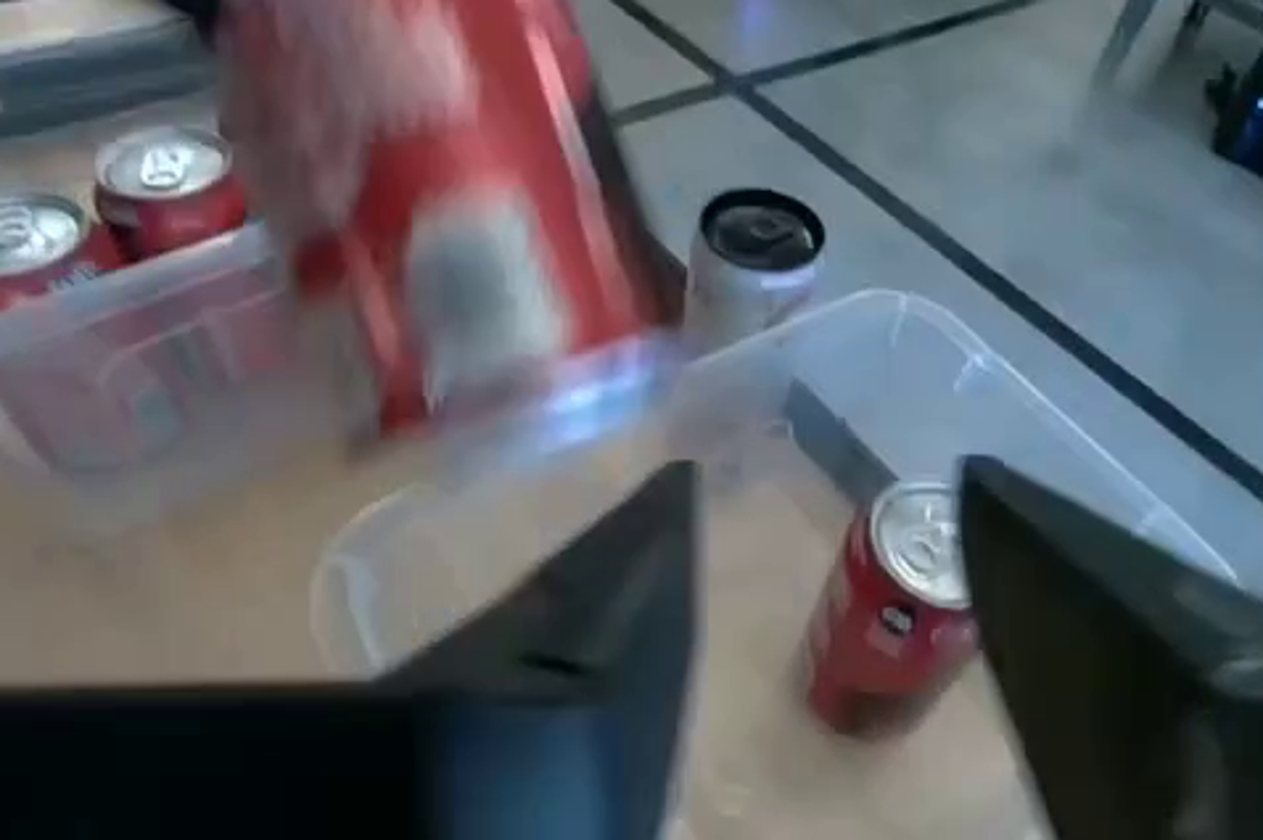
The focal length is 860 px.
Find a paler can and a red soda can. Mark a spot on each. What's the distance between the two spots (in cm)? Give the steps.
Paler can: pixel (759, 241), depth ≈ 36.4 cm
Red soda can: pixel (165, 194), depth ≈ 37.2 cm
Gap in the image plane ≈ 26.2 cm
Depth gap = 37.2 - 36.4 = 0.8 cm
Distance = sqrt(gap in the image plane^2 + depth gap^2) = sqrt(26.2^2 + 0.8^2) = 26.2 cm
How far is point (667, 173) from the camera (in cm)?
213.5
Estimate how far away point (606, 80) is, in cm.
240.5
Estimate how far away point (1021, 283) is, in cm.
204.3
